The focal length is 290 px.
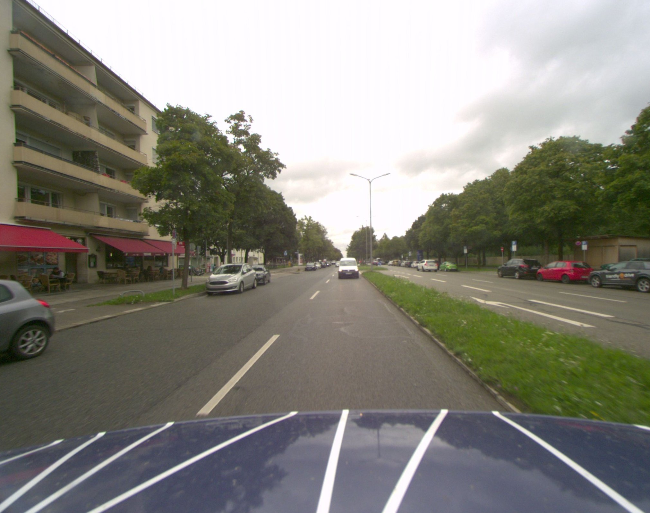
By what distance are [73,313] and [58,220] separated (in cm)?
969

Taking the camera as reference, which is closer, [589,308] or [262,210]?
[589,308]

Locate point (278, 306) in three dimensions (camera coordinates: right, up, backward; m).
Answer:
(-1.70, -1.88, -11.12)

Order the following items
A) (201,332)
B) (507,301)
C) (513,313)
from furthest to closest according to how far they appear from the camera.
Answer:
(507,301), (513,313), (201,332)

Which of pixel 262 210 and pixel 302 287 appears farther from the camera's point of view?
pixel 262 210

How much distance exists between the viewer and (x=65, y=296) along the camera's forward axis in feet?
48.8

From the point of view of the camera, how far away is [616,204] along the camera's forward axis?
14831 mm

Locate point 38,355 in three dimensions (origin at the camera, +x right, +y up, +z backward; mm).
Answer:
(-5044, -1768, -5549)

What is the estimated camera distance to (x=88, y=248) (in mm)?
19682

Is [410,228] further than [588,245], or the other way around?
[410,228]

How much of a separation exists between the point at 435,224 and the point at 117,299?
45.0m

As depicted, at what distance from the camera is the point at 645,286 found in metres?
12.3

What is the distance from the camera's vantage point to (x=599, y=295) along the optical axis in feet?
40.2

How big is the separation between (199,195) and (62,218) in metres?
8.62

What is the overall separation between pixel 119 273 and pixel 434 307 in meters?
20.4

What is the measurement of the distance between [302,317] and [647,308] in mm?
11479

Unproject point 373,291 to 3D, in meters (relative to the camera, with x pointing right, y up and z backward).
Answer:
(2.59, -1.83, -14.87)

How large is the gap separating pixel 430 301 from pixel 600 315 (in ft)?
15.3

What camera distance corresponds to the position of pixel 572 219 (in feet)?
65.7

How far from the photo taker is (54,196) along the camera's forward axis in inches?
796

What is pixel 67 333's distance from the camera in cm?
822

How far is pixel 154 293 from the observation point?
53.5 feet

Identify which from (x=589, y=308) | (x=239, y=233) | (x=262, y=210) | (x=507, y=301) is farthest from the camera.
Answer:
(x=239, y=233)
